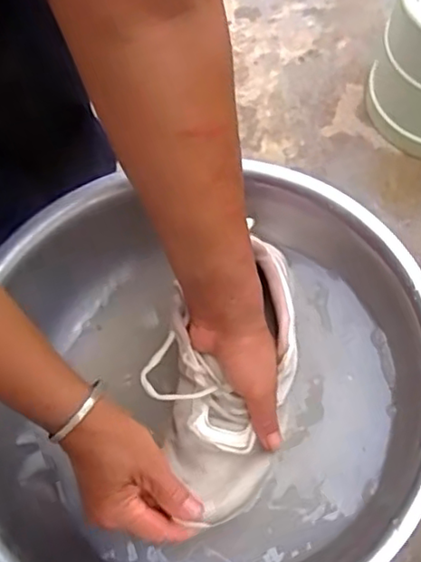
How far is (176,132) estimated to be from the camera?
0.36 meters

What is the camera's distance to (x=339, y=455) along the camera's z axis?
473mm

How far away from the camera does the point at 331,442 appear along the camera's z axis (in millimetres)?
482

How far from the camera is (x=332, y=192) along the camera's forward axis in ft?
1.63

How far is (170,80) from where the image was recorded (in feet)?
1.13

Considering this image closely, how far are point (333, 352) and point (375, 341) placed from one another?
3.7cm

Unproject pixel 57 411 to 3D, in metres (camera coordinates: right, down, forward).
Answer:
(-0.100, 0.091, 0.428)

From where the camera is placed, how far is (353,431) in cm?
47.8

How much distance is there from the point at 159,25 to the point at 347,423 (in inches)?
12.75

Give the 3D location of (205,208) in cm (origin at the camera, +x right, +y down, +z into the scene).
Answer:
(-0.1, -4.4, 39.5)

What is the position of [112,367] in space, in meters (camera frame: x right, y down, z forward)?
(-0.081, 0.078, 0.546)

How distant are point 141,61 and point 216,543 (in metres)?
0.35

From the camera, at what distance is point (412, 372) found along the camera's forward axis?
447 millimetres

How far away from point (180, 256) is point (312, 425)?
7.43 inches

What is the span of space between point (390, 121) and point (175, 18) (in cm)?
92.7

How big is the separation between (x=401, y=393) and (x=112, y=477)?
229 millimetres

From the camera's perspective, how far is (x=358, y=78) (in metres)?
1.21

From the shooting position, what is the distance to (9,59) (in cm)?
65.1
